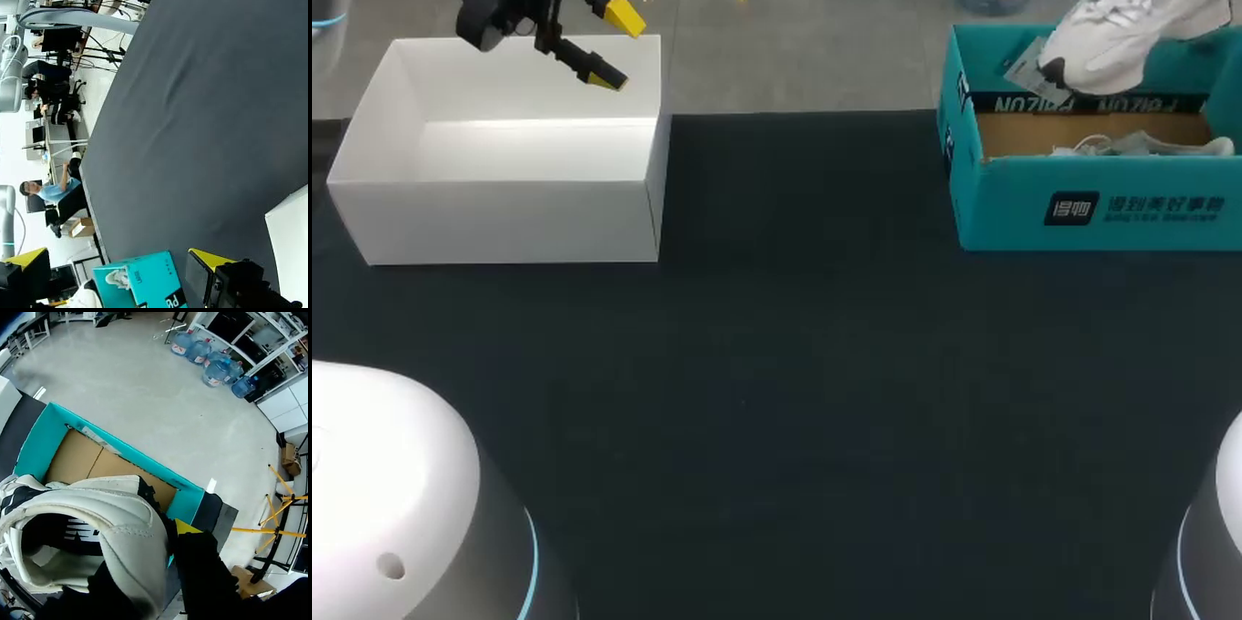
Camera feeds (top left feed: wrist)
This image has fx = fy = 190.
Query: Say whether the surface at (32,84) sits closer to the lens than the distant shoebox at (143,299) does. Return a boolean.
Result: False
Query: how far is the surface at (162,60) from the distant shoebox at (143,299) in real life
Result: Roughly 67.0 centimeters
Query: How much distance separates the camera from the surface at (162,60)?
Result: Roughly 51.9 centimeters
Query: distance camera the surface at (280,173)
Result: Roughly 29.1 centimeters
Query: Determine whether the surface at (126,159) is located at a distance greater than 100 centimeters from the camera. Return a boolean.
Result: False
